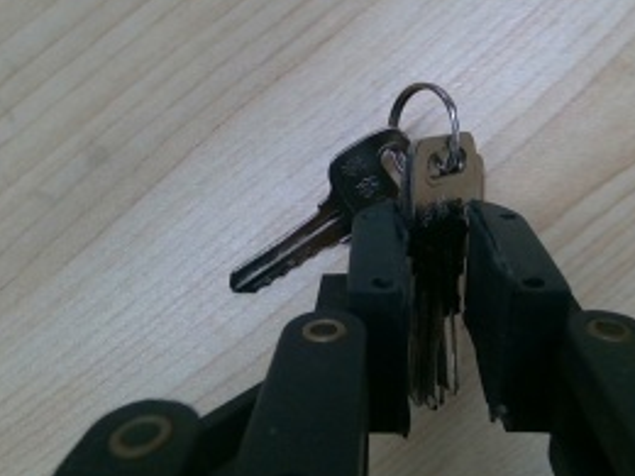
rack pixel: not in the image
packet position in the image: not in this picture
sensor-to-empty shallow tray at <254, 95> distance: not found
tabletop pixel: <106, 72>
